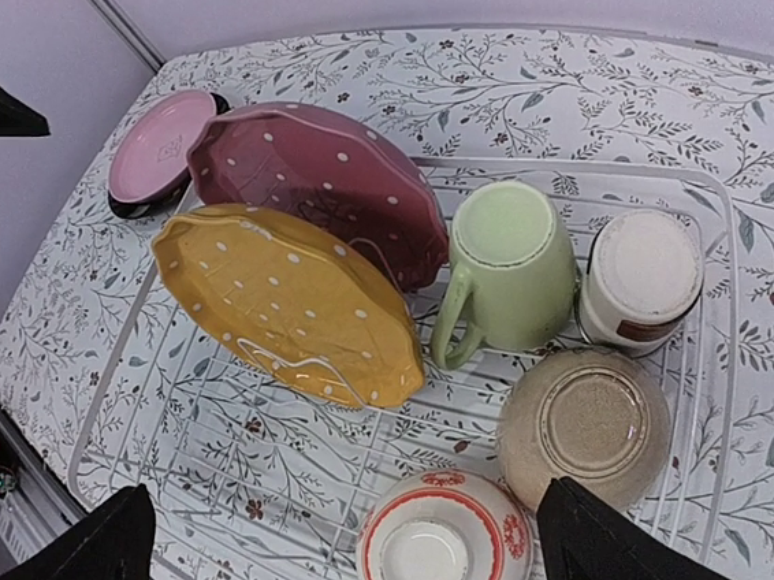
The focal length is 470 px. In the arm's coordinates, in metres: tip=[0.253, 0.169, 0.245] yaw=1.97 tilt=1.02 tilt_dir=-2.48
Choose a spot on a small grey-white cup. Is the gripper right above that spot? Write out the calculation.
Small grey-white cup: pixel (642, 277)
Going straight down, the gripper lands at: (467, 511)
Error right in the image ≈ 0.113 m
Error up in the image ≈ 0.099 m
Image right, in the arm's axes = (cos(yaw), sin(yaw)) = (cos(1.97), sin(1.97)) = (-0.389, 0.921)
Image up, in the arm's axes = (-sin(yaw), cos(yaw)) = (-0.921, -0.389)
Move = error right × image right + error up × image up = 0.113 × (-0.389, 0.921) + 0.099 × (-0.921, -0.389) = (-0.135, 0.066) m
New position = tip + move = (0.253, 0.169) + (-0.135, 0.066) = (0.118, 0.235) m
Distance to move = √((-0.135)² + 0.066²) = 0.150 m
Lined up (within 0.02 m)? 0.150 ≥ 0.02, so no
